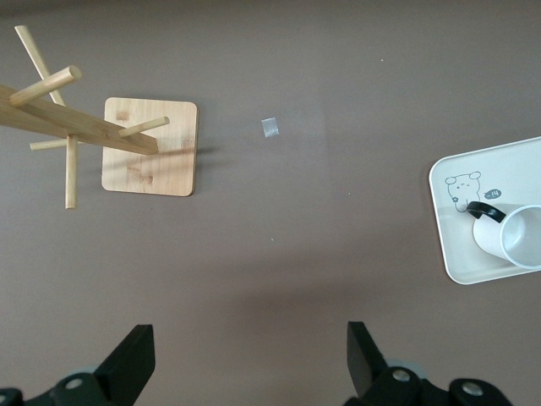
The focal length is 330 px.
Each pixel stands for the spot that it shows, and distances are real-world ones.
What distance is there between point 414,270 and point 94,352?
1.938 ft

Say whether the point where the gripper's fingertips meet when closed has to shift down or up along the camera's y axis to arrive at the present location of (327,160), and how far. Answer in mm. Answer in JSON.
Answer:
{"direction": "up", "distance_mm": 141}

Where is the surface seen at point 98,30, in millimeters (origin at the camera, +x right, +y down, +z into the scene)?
(-301, -304, 559)

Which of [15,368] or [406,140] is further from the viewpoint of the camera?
[15,368]

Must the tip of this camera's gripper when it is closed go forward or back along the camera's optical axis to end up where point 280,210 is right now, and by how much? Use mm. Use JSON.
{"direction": "forward", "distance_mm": 399}

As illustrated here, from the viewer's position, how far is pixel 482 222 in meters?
0.53

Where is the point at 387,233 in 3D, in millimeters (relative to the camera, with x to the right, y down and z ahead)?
(195, 45, 558)

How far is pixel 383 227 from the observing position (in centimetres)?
55.7

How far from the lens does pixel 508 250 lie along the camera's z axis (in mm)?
548

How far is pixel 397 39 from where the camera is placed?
21.19 inches

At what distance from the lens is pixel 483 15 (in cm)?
53.0

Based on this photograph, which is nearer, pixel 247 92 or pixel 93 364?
pixel 247 92

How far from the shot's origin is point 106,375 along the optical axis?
113 mm

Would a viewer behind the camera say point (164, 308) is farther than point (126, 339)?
Yes

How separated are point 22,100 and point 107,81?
1.115 feet

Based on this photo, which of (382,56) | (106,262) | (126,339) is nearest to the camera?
(126,339)

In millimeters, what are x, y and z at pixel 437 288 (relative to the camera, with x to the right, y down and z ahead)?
(282, 141, 560)

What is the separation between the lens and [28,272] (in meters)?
0.59

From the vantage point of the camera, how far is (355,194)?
55.6 centimetres

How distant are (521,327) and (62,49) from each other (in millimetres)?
927

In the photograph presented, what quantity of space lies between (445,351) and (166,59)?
69.8cm

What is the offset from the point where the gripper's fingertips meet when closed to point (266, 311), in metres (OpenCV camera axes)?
(-0.001, 0.122, 0.411)

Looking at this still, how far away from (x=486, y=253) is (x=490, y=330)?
135 millimetres

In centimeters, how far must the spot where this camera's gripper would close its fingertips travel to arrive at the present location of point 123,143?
37.3

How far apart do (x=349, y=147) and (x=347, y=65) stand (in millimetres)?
136

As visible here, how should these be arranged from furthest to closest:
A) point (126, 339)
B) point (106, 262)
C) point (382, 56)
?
point (106, 262), point (382, 56), point (126, 339)

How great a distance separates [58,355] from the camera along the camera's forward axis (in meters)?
0.59
